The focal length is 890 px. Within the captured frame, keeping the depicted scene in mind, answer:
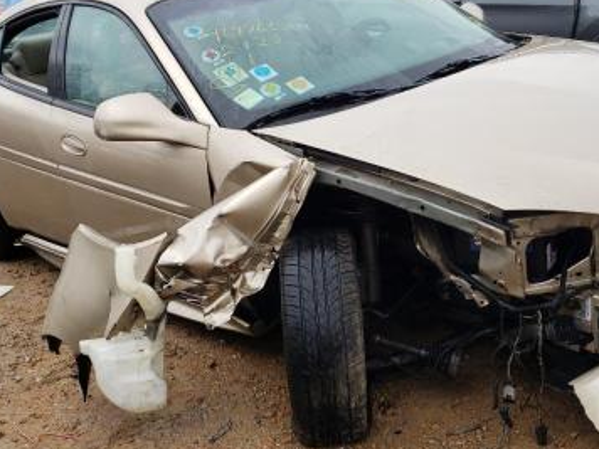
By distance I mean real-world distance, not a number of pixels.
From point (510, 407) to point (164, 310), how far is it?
126cm

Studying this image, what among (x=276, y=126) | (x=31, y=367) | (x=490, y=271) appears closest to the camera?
(x=490, y=271)

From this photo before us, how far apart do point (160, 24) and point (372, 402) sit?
1671mm

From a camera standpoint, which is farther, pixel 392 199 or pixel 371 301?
pixel 371 301

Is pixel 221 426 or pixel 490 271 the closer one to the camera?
pixel 490 271

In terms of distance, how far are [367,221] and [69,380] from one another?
5.21 feet

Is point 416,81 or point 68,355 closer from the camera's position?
point 416,81

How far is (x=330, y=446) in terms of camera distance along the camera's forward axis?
3.06 metres

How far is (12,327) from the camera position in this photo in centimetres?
449

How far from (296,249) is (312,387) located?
0.45 m

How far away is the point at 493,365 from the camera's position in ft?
11.2

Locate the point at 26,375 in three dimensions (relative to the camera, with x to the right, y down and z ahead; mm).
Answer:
(-1176, 657, 3990)

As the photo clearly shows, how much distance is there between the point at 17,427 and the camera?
141 inches

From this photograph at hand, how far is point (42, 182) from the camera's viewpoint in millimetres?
4193

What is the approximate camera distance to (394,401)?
3.30 m

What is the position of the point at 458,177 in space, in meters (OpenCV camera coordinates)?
(0.46, -0.14, 2.56)

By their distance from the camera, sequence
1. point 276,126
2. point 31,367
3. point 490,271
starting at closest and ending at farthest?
point 490,271
point 276,126
point 31,367

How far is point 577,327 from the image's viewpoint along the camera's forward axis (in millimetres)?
2658

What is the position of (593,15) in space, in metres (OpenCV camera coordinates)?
(1.76, -1.26, 5.26)

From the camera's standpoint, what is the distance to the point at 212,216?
2.85 meters

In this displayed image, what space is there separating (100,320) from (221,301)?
545 millimetres

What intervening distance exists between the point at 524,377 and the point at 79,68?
89.6 inches

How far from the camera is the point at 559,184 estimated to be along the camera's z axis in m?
2.50
